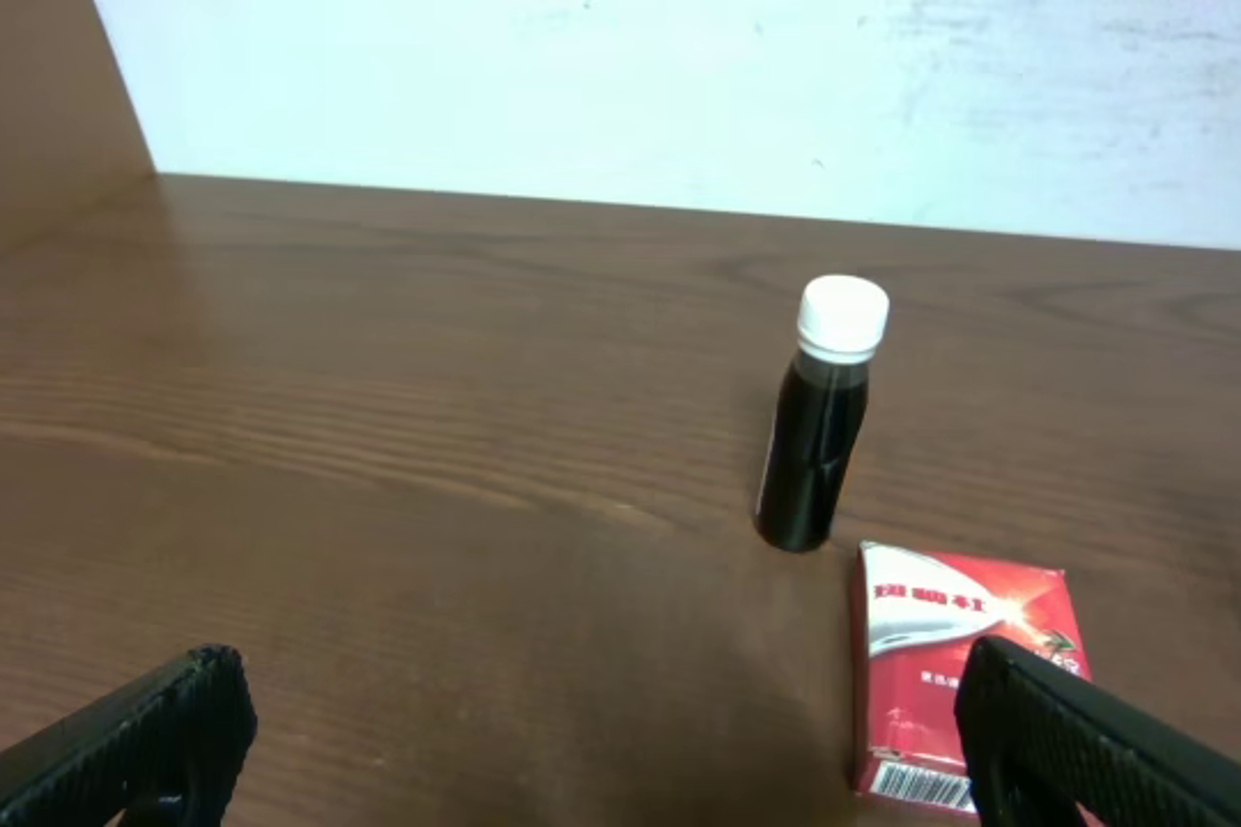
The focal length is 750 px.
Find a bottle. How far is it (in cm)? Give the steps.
Position in the image: (844, 302)
Opposite edges: (777, 403), (860, 423)
Apparent size = √((860 - 777)² + (423 - 403)²) = 85 px
True size ≈ 3.1 cm
Distance = focal length × true size / apparent size = 750 × 3.1 / 85 = 27.4 cm
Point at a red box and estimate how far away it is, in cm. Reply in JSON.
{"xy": [936, 598], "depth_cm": 25.7}
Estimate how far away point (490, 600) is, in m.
0.30
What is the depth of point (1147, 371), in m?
0.41
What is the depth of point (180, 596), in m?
0.30
